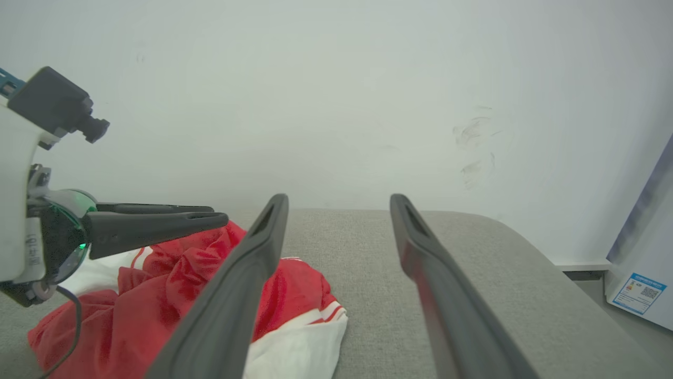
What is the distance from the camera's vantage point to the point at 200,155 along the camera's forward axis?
609 mm

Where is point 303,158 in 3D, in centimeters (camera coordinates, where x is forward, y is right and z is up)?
(61.4, -7.5, 6.8)

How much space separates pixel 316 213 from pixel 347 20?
0.384m

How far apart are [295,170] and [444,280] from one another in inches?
22.61

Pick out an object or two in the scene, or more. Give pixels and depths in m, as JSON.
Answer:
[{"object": "pale wall", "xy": [336, 106], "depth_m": 0.567}]

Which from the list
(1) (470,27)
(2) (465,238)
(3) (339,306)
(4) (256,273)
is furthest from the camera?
(1) (470,27)

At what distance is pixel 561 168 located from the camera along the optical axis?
0.628 m

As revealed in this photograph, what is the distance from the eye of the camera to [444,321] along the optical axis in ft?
0.204

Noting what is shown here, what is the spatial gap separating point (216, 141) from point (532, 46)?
0.719 m

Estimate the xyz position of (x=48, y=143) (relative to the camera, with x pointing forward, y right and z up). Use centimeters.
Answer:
(15.1, -17.9, 2.7)

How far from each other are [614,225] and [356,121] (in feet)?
2.644

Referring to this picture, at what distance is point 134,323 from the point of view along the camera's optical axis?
0.179 metres

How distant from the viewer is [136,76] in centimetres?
54.0

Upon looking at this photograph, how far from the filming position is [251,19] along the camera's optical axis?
0.501 m

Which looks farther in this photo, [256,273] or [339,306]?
[339,306]

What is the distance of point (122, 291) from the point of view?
227mm

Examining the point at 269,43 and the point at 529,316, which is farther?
the point at 269,43

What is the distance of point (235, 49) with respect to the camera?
1.713 feet
